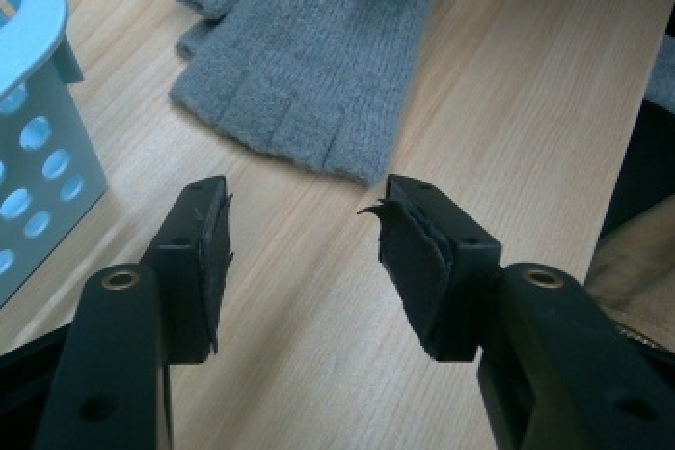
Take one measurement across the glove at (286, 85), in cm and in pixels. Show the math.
Physical size ≈ 10.2 cm
Edge pixels: (174, 85), (407, 85)
Size in pixels = 407 - 174 = 233 px
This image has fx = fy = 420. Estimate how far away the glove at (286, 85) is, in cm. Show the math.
Distance = focal length × physical size / size in pixels = 420 × 10.2 / 233 = 18.4 cm
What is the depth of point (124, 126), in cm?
16.8
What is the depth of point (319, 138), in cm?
17.1
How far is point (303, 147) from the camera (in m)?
0.170
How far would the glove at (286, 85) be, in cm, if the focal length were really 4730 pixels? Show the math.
Distance = focal length × physical size / size in pixels = 4730 × 10.2 / 233 = 207.1 cm
